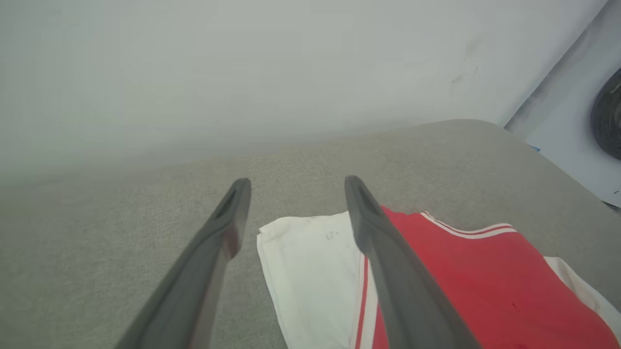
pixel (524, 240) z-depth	26 cm
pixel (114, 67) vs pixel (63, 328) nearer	pixel (63, 328)
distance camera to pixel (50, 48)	30 cm
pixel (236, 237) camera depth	8 cm
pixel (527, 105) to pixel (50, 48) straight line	146 cm
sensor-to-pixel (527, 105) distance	97 cm
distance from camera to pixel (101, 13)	30 cm
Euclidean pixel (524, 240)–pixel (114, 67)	60 cm
